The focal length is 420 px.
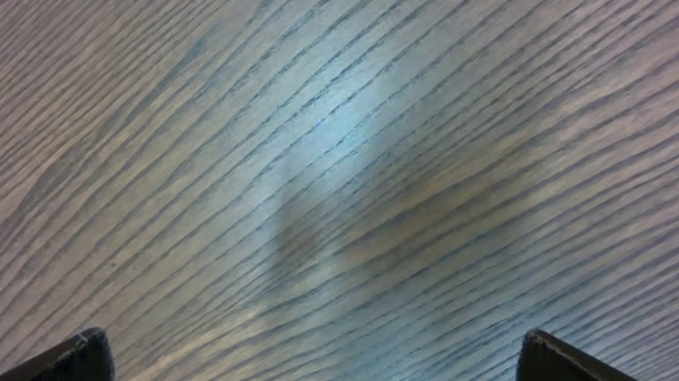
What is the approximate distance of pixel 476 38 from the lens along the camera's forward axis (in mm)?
186

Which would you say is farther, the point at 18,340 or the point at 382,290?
the point at 18,340

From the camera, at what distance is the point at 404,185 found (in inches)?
7.70

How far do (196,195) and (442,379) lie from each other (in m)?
0.15

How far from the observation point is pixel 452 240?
196 millimetres

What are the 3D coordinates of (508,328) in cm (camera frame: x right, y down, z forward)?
(7.8, 6.4, 19.8)

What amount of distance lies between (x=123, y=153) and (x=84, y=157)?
0.02 meters

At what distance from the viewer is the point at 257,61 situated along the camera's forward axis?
19.7cm

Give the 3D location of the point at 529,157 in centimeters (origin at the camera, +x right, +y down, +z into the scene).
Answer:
(8.3, -1.4, 18.9)

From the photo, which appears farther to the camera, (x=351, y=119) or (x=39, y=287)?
(x=39, y=287)

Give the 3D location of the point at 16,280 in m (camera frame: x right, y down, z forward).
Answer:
(-0.182, 0.051, 0.222)

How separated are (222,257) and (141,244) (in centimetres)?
4.4

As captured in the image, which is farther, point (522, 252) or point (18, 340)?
point (18, 340)

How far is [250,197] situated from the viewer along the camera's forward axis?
0.20 m

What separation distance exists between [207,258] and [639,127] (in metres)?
0.20

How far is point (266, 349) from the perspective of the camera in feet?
0.69

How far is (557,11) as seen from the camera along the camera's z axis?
7.18 inches

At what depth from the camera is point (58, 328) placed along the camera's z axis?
0.22 meters

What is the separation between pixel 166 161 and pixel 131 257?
0.06 m

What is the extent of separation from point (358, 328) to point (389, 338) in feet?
0.05

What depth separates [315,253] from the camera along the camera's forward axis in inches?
8.00
